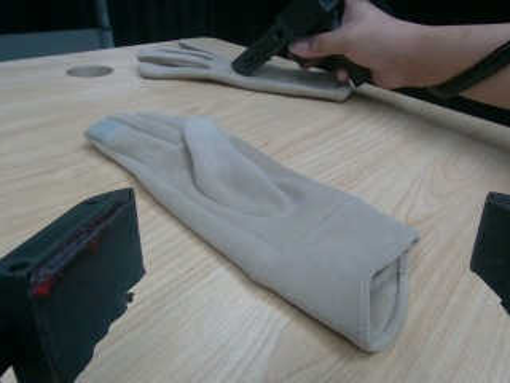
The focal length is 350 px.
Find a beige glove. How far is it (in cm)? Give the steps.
Pixel: (188, 63)
Edge pixels: (137, 55), (337, 80)
Size in pixels = sqrt((337 - 137)^2 + (80 - 55)^2) = 202 px
Actual size ≈ 24.2 cm
Distance = focal length * actual size / size in pixels = 350 * 24.2 / 202 = 41.9 cm
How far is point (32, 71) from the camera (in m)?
0.39
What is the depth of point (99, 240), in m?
0.07
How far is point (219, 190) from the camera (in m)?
0.21
